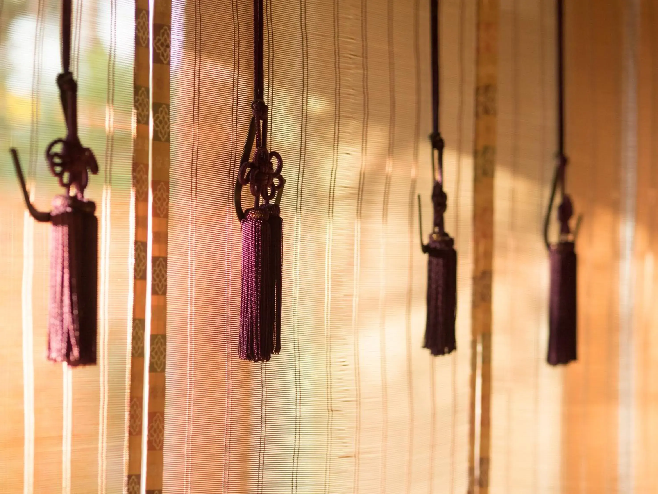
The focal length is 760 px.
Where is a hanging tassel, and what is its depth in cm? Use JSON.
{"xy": [561, 276], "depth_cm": 95.1}
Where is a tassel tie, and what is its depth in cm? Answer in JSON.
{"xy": [260, 246], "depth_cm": 72.0}
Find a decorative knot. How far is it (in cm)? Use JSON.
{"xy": [71, 163], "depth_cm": 68.2}
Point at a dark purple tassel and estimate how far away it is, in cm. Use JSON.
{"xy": [440, 283], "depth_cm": 85.0}
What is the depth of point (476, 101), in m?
0.949
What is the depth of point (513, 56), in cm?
97.3
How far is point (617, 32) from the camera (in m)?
1.041
